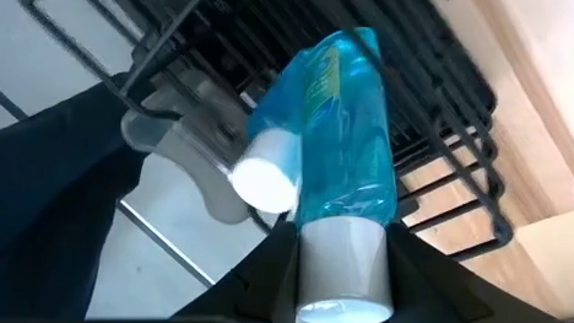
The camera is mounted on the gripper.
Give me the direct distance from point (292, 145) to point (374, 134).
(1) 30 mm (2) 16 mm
(1) 30 mm
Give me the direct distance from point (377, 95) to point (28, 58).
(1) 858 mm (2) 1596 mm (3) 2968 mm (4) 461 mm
(2) 1596 mm
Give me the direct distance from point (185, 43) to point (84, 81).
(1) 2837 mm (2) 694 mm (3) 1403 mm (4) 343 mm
(3) 1403 mm
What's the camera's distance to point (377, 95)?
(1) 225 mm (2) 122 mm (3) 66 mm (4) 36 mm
(2) 122 mm
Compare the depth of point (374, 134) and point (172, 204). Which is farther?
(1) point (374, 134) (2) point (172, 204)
(2) point (172, 204)
